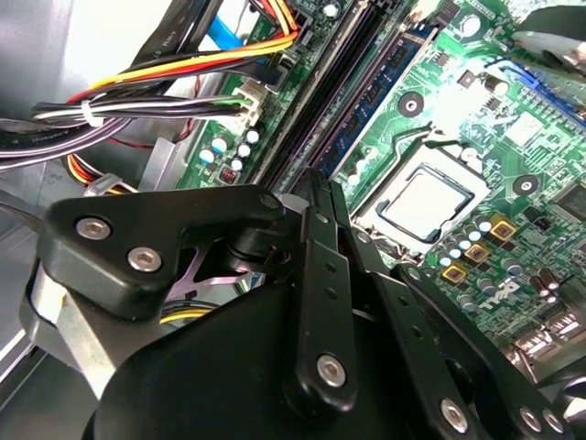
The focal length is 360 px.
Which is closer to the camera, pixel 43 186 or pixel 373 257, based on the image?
pixel 373 257

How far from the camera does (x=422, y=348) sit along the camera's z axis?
81 mm

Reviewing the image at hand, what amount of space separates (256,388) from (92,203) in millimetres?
53

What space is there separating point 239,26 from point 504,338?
0.249 metres

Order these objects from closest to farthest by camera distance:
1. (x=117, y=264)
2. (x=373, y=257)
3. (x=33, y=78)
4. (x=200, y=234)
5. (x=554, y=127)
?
1. (x=117, y=264)
2. (x=200, y=234)
3. (x=373, y=257)
4. (x=554, y=127)
5. (x=33, y=78)

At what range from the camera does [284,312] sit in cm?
8.3

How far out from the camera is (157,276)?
72 millimetres

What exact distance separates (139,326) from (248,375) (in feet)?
0.083

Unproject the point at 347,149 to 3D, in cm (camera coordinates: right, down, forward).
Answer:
(2.8, -3.4, 18.2)

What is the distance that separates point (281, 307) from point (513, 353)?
228mm

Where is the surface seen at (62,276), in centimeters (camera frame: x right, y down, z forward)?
(-4.5, 1.2, 7.1)

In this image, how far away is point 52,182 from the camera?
0.180 m

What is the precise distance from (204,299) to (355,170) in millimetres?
151

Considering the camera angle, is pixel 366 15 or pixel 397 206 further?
pixel 397 206

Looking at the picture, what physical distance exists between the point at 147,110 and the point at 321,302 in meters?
0.098

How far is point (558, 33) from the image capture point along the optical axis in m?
0.103

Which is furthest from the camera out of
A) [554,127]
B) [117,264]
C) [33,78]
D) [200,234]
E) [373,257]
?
[33,78]

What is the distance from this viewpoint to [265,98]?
16.9cm

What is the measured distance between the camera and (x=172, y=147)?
201mm

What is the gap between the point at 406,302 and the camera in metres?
0.096

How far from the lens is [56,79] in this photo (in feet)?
0.661

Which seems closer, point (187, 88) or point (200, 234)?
point (200, 234)

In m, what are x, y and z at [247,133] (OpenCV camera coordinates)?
(-0.021, -0.040, 0.175)
